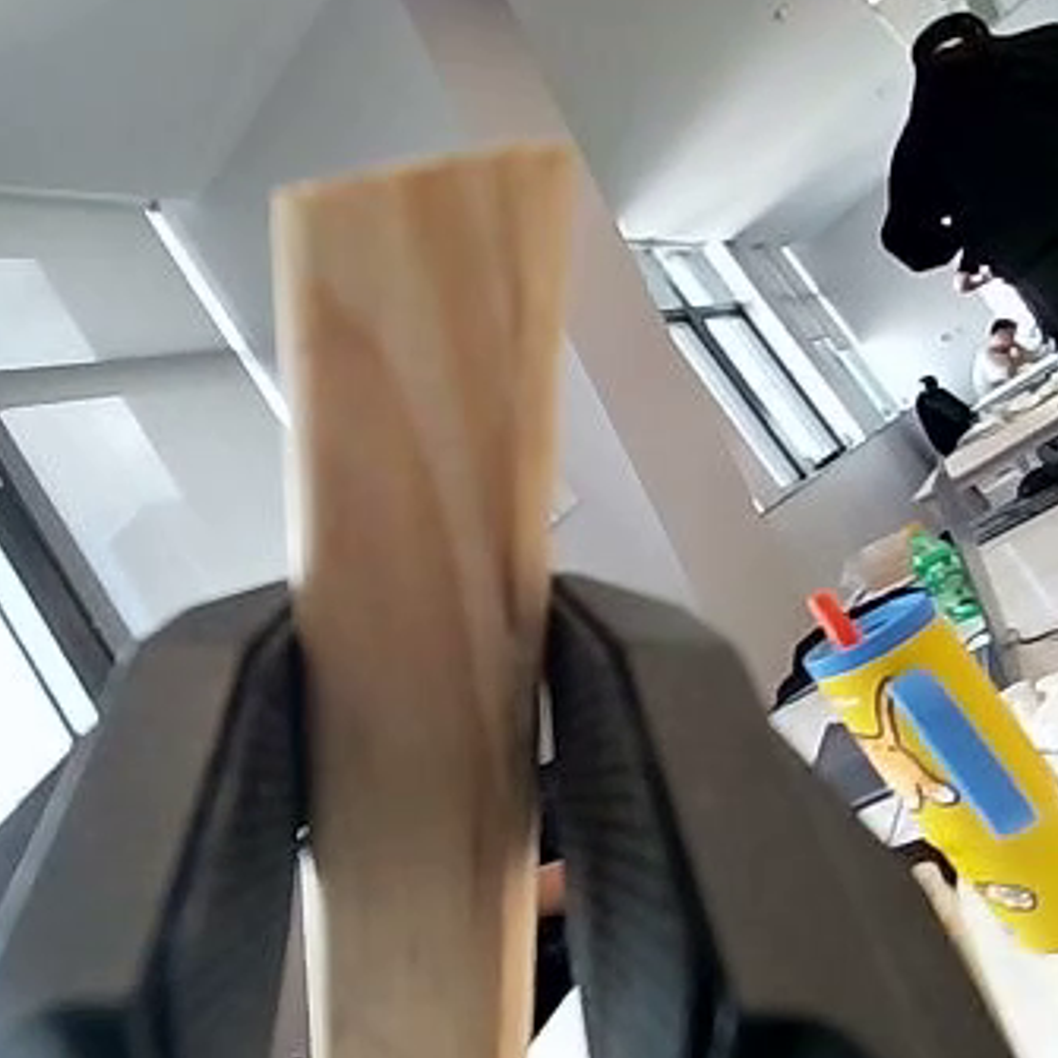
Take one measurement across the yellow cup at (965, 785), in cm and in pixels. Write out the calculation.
Physical span ≈ 7.5 cm
Opposite edges: (919, 819), (1027, 742)
Apparent span = √((1027 - 919)² + (819 - 742)²) = 133 px
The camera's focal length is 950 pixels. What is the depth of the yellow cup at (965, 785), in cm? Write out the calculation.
Distance from the camera = focal length · physical span / apparent span = 950 · 7.5 / 133 = 53.6 cm
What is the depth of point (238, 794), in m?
0.069
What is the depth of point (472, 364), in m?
0.081
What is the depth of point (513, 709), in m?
0.087
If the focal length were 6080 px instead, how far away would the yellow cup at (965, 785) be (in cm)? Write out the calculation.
Distance from the camera = focal length · physical span / apparent span = 6080 · 7.5 / 133 = 342.9 cm
